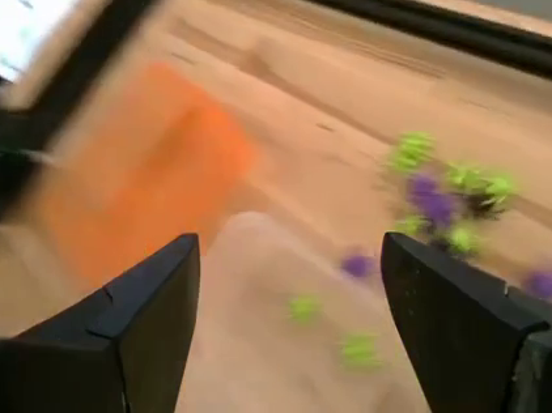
depth from camera for the green spider at <357, 345>
Answer in a sentence. The green spider at <357, 345> sits about 29.5 centimetres away.
How wide does the hand have to open to take the green spider at <357, 345>? Tell me briefly. 2.3 centimetres, roughly.
